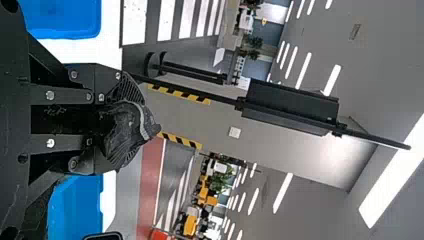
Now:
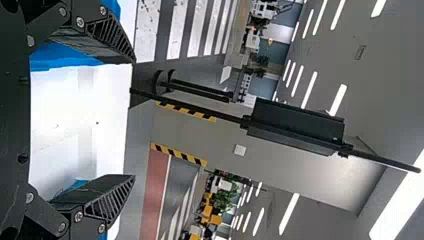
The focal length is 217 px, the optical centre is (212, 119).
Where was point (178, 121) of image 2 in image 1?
[172, 104]
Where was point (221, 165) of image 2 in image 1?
[216, 148]
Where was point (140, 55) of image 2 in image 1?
[129, 36]
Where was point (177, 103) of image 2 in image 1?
[170, 86]
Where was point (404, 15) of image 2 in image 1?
out of view
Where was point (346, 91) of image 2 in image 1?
[340, 71]
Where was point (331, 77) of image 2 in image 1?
[326, 58]
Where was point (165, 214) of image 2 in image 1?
[162, 197]
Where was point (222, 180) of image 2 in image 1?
[217, 163]
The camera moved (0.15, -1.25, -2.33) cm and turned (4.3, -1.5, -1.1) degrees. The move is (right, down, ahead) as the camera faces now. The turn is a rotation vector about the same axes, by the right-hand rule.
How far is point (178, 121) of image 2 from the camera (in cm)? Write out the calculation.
Same point in image 1: (172, 104)
Lens distortion: small
Without the rotation = (172, 104) rotated by (-4.3, 1.5, 1.1) degrees = (178, 120)
Disparity in y = 120 - 121 = -1 px, too small to triangulate
Estimated depth ≈ 266.3 cm
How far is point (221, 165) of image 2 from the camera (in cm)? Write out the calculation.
Same point in image 1: (216, 148)
Lens distortion: small
Without the rotation = (216, 148) rotated by (-4.3, 1.5, 1.1) degrees = (221, 165)
Disparity in x = 221 - 221 = 0 px, too small to triangulate
Estimated depth ≈ 269.1 cm
